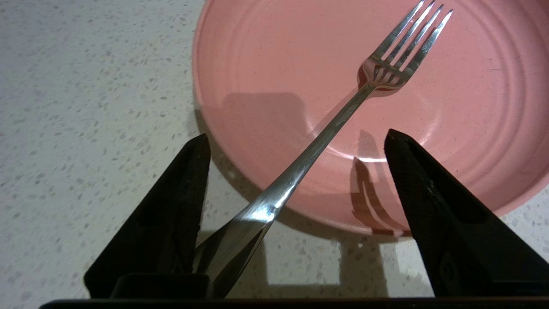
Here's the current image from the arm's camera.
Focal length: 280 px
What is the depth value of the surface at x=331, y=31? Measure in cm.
15.9 centimeters
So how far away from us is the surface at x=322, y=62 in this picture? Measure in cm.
15.5 centimeters
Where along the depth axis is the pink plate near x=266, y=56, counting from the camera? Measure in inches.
6.0 inches
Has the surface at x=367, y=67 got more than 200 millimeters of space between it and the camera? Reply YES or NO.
NO
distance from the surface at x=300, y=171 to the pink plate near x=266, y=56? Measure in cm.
7.1 centimeters
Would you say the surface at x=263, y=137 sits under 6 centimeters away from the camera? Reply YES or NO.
NO
